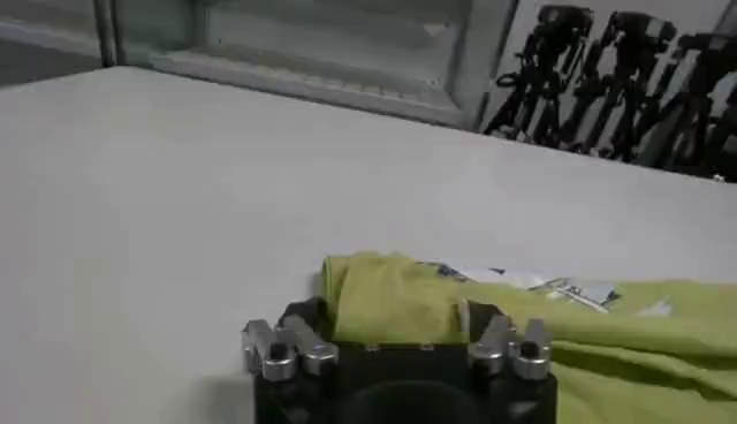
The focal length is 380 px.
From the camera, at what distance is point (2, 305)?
0.630 feet

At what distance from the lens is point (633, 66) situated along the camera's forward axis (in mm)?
1191

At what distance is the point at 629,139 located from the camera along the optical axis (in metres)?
1.36

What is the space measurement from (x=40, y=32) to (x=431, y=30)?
115.9 centimetres

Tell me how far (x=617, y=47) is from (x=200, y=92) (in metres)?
1.29

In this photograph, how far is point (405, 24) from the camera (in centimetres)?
133.3

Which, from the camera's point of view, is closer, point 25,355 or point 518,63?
point 25,355

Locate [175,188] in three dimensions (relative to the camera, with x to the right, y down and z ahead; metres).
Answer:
(-0.167, -0.025, 0.326)

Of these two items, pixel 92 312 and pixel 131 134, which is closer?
pixel 92 312

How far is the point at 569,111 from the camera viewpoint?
1.27 meters

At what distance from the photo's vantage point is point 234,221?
29.9 centimetres

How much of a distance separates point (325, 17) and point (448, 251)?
126.1cm

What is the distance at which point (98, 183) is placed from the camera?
1.017 ft

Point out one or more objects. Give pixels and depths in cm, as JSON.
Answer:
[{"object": "T-shirt", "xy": [599, 332], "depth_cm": 22.2}]

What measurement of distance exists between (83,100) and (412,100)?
32.68 inches

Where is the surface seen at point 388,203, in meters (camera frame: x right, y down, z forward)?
(0.019, -0.014, 0.379)

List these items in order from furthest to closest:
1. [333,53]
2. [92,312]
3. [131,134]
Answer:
[333,53], [131,134], [92,312]

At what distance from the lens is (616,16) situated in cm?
111.1
